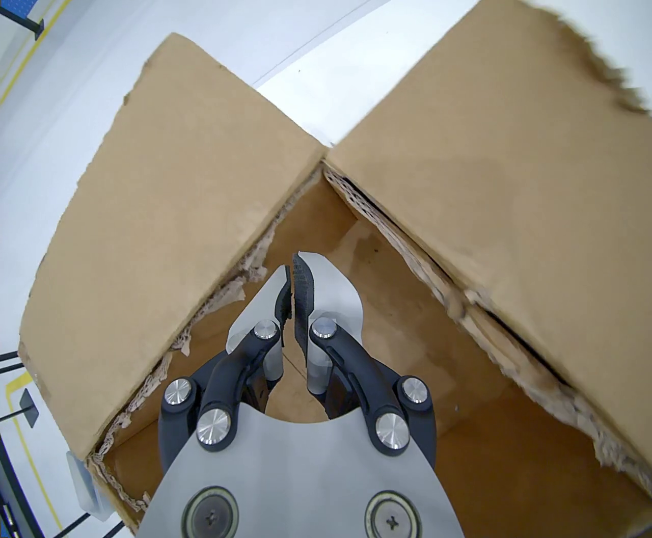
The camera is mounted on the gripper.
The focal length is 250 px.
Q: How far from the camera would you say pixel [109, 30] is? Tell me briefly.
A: The distance between the lens and pixel [109, 30] is 1.33 m.
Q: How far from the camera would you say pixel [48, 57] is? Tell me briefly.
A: The distance between the lens and pixel [48, 57] is 1.56 m.
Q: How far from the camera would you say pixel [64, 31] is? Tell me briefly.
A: The distance between the lens and pixel [64, 31] is 1.48 m.
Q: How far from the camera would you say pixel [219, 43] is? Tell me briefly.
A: The distance between the lens and pixel [219, 43] is 1.08 m.
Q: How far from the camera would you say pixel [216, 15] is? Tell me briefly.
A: The distance between the lens and pixel [216, 15] is 1.08 m.
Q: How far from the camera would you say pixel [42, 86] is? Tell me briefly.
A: The distance between the lens and pixel [42, 86] is 1.60 m.
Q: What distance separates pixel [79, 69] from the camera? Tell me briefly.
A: Pixel [79, 69] has a depth from the camera of 1.44 m.
